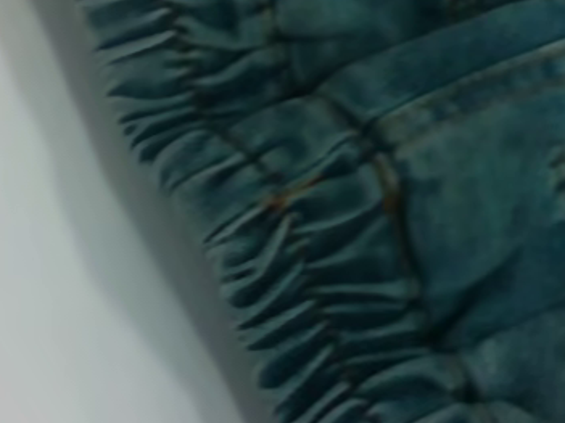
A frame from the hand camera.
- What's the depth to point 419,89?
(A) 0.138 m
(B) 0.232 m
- B
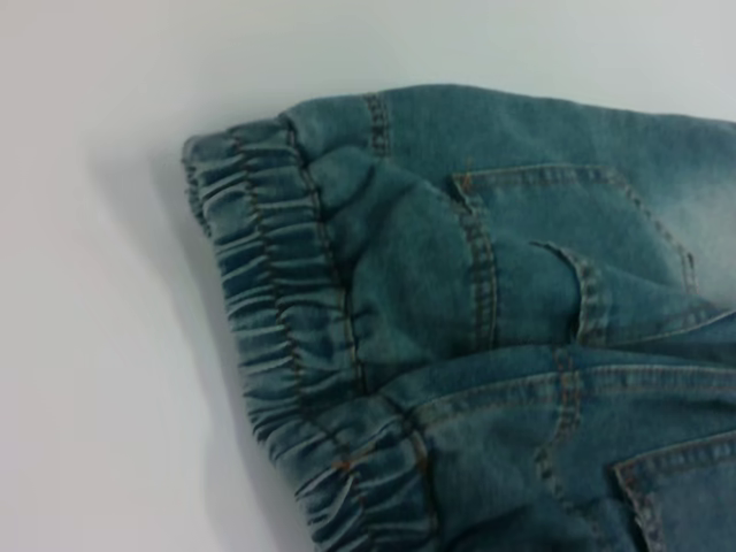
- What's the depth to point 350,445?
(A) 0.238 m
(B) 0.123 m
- A
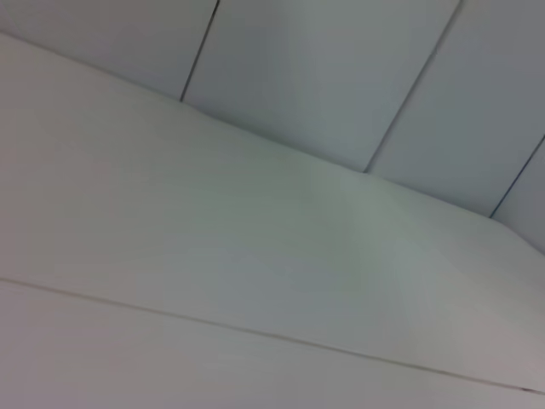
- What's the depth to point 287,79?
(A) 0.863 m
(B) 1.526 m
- A
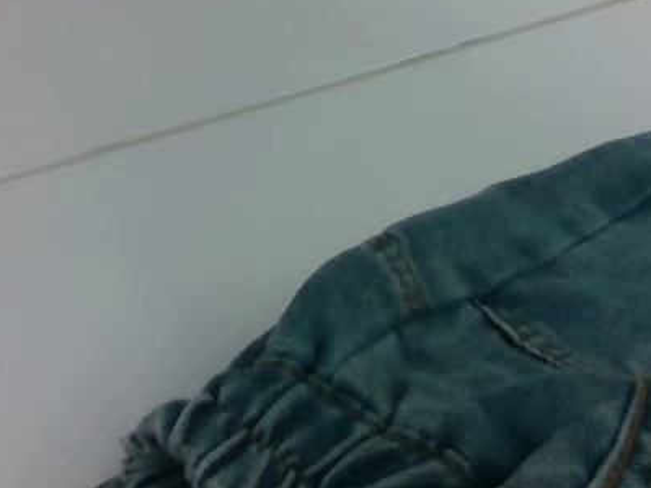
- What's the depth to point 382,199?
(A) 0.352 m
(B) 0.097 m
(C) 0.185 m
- A
